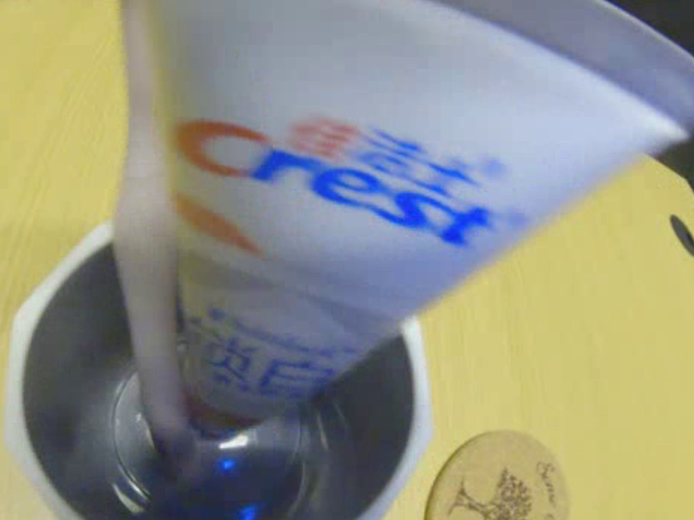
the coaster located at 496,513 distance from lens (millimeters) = 209
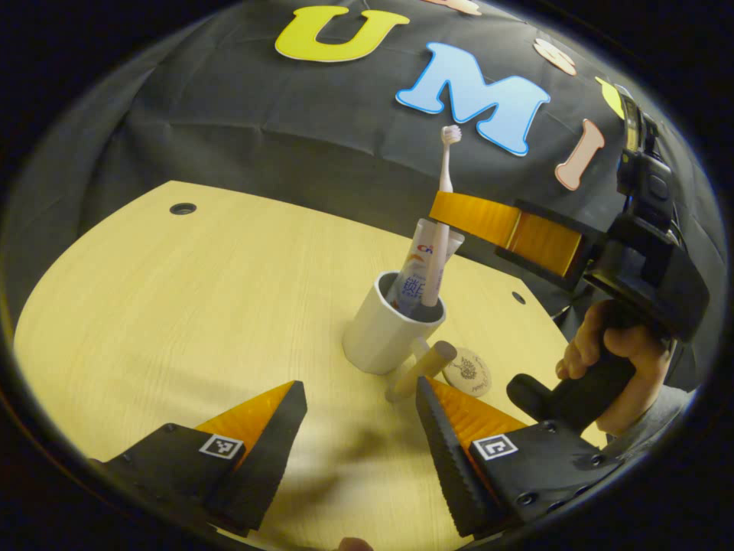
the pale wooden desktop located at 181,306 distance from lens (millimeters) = 226
